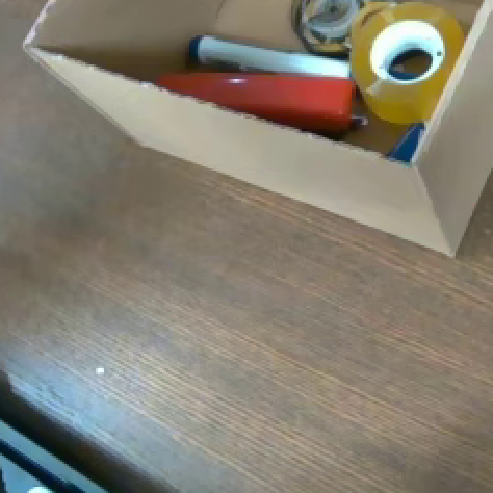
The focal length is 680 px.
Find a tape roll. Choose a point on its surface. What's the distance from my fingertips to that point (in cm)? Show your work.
Where the fingertips would meet: at (331, 489), depth ≈ 9.5 cm
Tape roll: at (406, 34), depth ≈ 32.0 cm
Ahead = object depth - fingertip depth = 32.0 - 9.5 = 22.5 cm
Right of the fingertips ≈ 3.5 cm
Down from the fingertips ≈ -13.3 cm
Total distance = √(ahead² + right² + down²) = √(22.5² + 3.5² + (-13.3)²) = 26.4 cm
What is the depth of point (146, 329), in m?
0.349
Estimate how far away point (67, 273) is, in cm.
37.4
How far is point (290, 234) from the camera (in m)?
0.341
